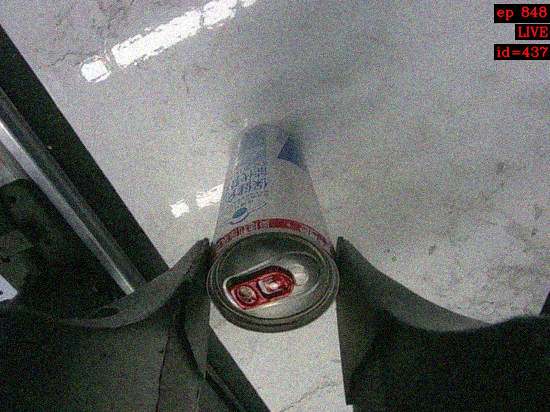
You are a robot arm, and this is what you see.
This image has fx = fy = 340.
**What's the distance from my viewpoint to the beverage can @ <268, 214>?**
122mm

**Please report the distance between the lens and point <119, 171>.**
245mm

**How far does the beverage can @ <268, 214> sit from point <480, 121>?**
203mm

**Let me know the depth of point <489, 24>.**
213mm

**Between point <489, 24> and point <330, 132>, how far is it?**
120mm

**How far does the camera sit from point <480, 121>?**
242mm

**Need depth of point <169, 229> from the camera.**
270mm

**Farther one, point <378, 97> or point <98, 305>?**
Point <98, 305>

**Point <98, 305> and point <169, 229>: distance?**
86mm

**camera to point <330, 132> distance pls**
240mm

